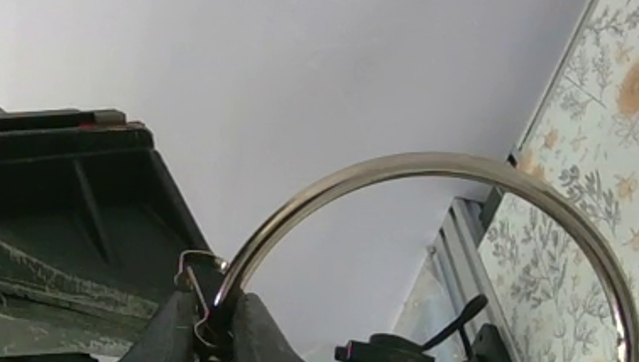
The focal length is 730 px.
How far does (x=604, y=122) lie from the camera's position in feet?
1.969

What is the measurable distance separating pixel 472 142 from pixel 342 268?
0.717 ft

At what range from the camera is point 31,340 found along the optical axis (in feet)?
0.585

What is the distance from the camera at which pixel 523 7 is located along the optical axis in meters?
0.770

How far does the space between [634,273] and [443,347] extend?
30.5 centimetres

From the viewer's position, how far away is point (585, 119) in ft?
2.064

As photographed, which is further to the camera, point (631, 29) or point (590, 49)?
point (590, 49)

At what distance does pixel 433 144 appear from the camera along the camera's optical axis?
0.838 meters

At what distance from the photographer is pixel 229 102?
80.0cm

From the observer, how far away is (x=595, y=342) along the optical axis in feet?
1.743

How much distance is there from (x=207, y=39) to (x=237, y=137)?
0.385 ft

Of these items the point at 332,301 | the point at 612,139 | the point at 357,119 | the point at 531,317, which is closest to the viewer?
the point at 612,139

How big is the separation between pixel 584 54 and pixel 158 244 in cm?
54.6

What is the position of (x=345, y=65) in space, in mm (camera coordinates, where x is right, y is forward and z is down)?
(24, 788, -121)

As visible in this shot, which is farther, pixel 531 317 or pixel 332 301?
pixel 332 301

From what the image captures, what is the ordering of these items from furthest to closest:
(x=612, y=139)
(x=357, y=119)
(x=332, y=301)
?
(x=332, y=301) → (x=357, y=119) → (x=612, y=139)

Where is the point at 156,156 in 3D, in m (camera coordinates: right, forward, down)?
(-0.050, 0.219, -0.007)

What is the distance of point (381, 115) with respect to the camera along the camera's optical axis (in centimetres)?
81.8

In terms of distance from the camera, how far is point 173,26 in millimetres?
756

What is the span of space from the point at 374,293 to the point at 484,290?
23.4cm

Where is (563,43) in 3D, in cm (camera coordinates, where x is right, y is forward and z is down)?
(24.2, 78.4, -13.8)

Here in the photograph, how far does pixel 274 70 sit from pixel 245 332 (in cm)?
68.6

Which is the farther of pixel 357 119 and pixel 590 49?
pixel 357 119
